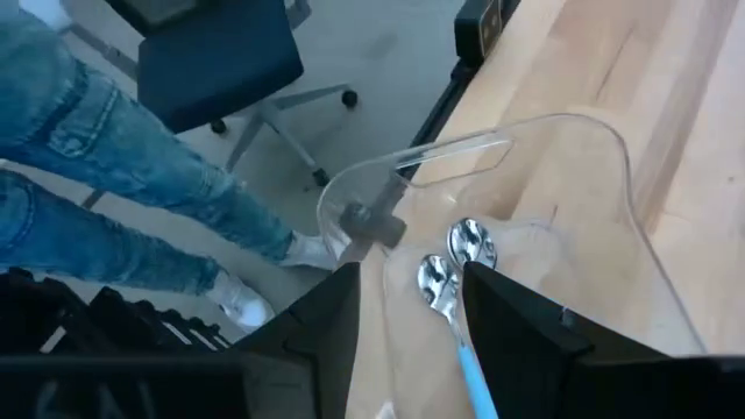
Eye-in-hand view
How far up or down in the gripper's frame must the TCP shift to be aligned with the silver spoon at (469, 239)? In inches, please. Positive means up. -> -2.4
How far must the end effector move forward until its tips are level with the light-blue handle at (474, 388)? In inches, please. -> 3.6
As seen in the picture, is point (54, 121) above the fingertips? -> yes
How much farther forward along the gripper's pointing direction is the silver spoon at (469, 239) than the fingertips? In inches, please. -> 6.2
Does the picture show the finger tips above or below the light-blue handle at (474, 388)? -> above
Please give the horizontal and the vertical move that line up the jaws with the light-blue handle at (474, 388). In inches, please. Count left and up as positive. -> -2.1, -5.4
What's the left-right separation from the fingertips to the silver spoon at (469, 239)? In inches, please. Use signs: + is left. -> -2.3
